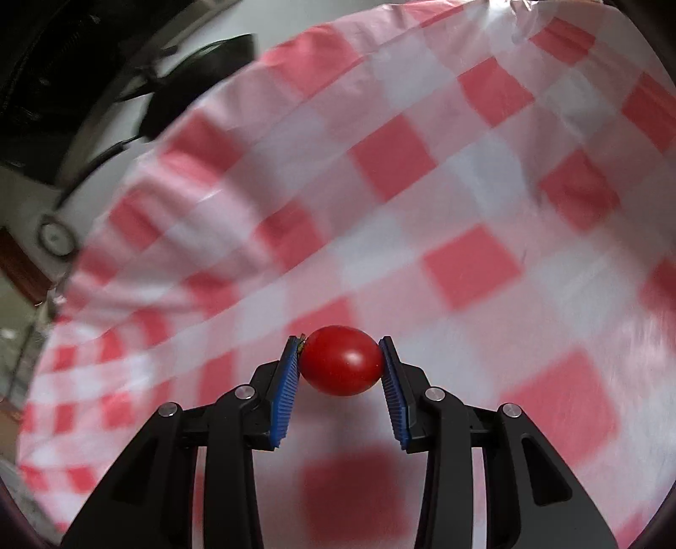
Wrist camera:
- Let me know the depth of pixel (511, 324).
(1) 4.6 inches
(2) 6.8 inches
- 1
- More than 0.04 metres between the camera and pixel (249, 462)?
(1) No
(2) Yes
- 2
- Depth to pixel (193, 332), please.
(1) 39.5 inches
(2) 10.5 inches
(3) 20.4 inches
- 2
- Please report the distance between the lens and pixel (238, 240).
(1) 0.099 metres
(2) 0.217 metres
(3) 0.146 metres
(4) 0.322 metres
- 2
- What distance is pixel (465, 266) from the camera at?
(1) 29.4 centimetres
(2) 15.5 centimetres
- 2
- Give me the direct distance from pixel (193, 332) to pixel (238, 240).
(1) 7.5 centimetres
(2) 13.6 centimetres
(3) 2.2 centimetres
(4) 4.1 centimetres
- 2
